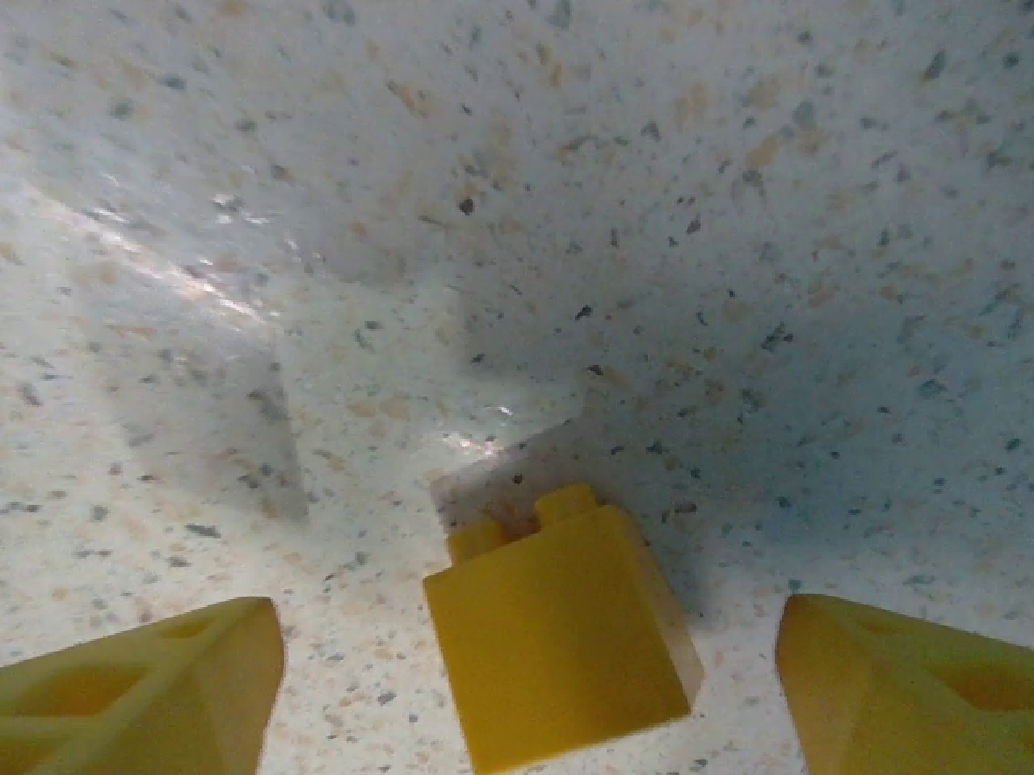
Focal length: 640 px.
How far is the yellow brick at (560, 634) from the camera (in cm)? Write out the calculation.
Actual size ≈ 3.0 cm
Opposite edges: (529, 532), (595, 744)
Apparent size = √((595 − 529)² + (744 − 532)²) = 222 px
Distance from the camera = focal length × actual size / apparent size = 640 × 3.0 / 222 = 8.6 cm
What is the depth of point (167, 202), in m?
0.086
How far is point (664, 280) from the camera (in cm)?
8.8
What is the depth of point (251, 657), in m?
0.084
